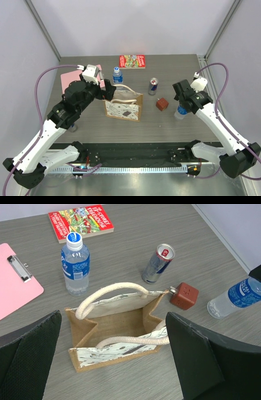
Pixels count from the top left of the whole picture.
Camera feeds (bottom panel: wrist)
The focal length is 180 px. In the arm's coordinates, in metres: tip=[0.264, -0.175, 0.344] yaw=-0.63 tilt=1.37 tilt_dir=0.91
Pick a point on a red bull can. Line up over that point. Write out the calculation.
Red bull can: pixel (158, 264)
Where the gripper would land: (99, 354)
Error right in the picture ≈ 0.147 m
Error up in the picture ≈ 0.237 m
Picture right, in the arm's axes = (cos(yaw), sin(yaw)) = (cos(-0.63), sin(-0.63)) = (0.808, -0.589)
Picture up, in the arm's axes = (-sin(yaw), cos(yaw)) = (0.589, 0.808)
Move = error right × picture right + error up × picture up = 0.147 × (0.808, -0.589) + 0.237 × (0.589, 0.808) = (0.258, 0.105) m
Target = tip + move = (0.264, -0.175) + (0.258, 0.105) = (0.522, -0.070) m
Length of the move = √(0.258² + 0.105²) = 0.279 m
Lined up before the move (within 0.02 m)? 0.279 ≥ 0.02, so no
